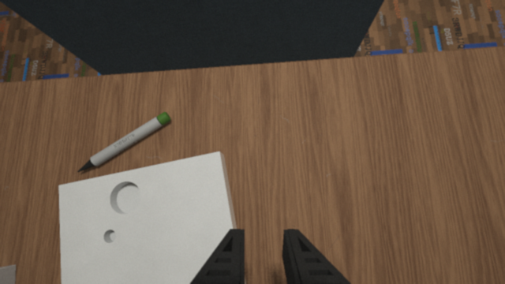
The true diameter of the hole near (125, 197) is 2.7 centimeters.
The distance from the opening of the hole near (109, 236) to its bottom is 0.9 centimeters.
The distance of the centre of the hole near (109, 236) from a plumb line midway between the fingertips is 12.9 centimeters.
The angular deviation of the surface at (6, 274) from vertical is 0 deg.
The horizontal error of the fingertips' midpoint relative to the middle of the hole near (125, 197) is 12.1 centimeters.
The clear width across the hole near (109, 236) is 1.0 centimeters.
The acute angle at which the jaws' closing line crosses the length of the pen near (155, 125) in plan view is 33 deg.
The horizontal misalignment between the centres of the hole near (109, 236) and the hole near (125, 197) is 3.2 centimeters.
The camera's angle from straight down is 13 deg.
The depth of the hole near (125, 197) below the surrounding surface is 1.0 centimeters.
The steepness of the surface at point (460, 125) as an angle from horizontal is 0 deg.
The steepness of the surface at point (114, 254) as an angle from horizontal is 0 deg.
